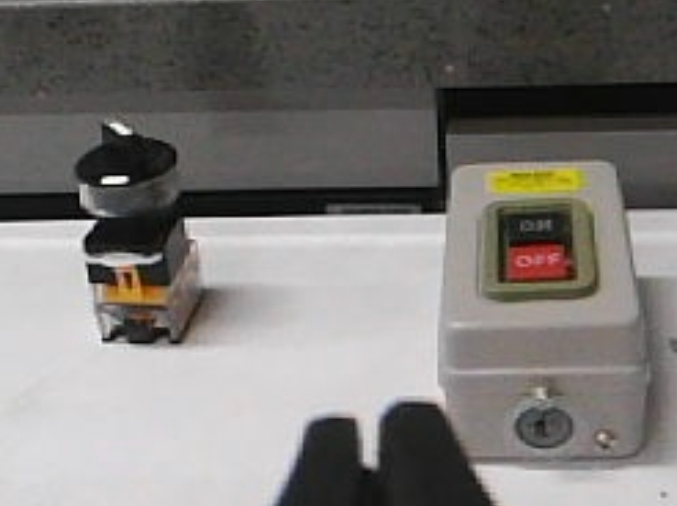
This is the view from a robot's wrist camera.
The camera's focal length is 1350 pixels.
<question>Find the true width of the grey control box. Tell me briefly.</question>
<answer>Roughly 0.056 meters.</answer>
